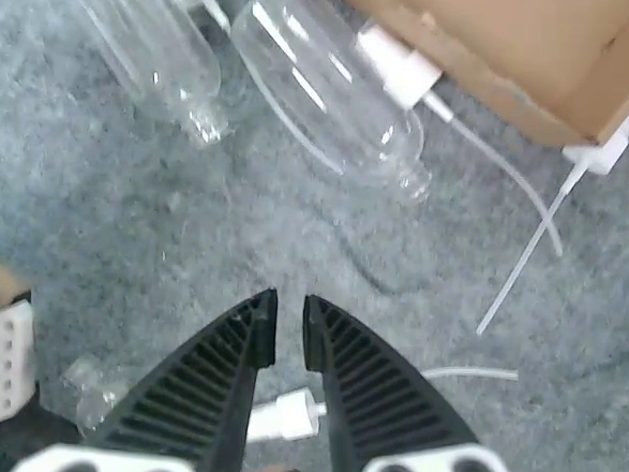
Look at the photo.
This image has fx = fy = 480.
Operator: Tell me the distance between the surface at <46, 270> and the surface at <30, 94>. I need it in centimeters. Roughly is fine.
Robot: ~9 centimetres
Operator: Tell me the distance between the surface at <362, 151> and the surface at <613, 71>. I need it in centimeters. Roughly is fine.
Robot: ~12 centimetres
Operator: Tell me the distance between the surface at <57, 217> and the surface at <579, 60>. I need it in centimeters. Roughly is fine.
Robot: ~28 centimetres
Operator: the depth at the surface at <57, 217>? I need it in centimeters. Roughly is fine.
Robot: ~25 centimetres
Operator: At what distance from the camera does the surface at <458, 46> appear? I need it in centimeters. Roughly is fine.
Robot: ~20 centimetres
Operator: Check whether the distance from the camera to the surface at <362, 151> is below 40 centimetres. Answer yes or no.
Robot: Yes
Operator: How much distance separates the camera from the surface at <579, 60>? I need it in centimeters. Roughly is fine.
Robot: ~24 centimetres
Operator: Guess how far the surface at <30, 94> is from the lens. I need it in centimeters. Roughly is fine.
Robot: ~24 centimetres
